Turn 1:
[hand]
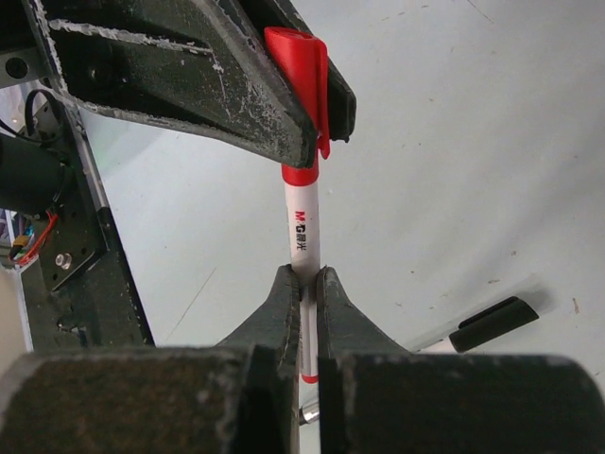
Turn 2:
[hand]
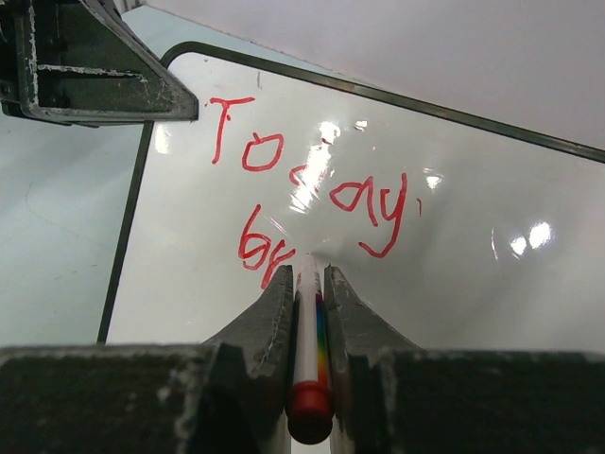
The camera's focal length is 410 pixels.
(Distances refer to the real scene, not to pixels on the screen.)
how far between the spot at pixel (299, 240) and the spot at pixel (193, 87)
100 mm
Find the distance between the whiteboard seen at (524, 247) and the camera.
192 mm
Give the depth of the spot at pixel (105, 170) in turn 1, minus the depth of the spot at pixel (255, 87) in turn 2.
165 mm
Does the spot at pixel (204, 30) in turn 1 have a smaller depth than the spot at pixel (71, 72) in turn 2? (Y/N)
Y
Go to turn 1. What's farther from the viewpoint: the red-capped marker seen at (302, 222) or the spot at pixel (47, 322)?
The spot at pixel (47, 322)
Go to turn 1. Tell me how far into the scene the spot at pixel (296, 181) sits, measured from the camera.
117 mm
